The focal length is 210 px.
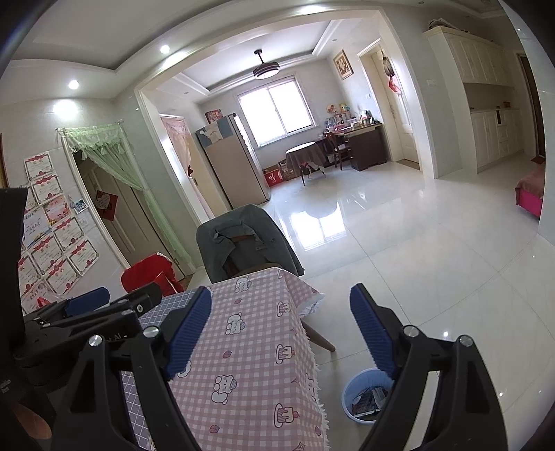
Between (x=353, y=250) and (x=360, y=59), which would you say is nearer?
(x=353, y=250)

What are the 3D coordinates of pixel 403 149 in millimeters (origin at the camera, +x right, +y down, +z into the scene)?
(2252, -1509, 3190)

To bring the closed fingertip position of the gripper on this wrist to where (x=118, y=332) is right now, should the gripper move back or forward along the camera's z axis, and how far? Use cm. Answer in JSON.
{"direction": "back", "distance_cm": 4.9}

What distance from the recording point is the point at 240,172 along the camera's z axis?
12.277 ft

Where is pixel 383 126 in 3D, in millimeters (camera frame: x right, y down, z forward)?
(1856, -1886, 3148)

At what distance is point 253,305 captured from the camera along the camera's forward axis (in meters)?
0.61

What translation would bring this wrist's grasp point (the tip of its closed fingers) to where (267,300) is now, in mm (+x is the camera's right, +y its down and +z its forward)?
(-37, 163, 478)

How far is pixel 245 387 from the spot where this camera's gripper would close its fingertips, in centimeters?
39.6

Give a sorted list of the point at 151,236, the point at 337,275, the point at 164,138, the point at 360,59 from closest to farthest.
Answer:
the point at 337,275, the point at 164,138, the point at 151,236, the point at 360,59

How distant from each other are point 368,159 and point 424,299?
3057mm

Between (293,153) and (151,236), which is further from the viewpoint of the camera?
(293,153)

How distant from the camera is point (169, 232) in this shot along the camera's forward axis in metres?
2.34

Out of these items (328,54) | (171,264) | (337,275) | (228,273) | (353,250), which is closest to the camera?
(171,264)

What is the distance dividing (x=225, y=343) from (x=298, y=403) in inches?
10.69

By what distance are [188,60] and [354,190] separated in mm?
2781

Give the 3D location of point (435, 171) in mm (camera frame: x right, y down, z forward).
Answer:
(2108, -828, 2232)

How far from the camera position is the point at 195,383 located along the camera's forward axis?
1.343 ft

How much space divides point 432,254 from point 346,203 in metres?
1.46

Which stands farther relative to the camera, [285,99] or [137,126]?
[285,99]

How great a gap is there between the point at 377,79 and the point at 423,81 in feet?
4.13

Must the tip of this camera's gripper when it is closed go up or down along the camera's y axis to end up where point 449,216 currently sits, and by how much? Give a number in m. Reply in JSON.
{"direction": "up", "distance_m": 0.187}

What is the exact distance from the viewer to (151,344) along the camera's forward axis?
0.07 metres

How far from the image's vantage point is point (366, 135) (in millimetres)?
3294

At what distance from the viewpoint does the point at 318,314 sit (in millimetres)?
1368

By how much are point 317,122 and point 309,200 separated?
251.8 cm

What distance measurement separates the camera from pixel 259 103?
168.05 inches

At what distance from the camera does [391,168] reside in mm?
3146
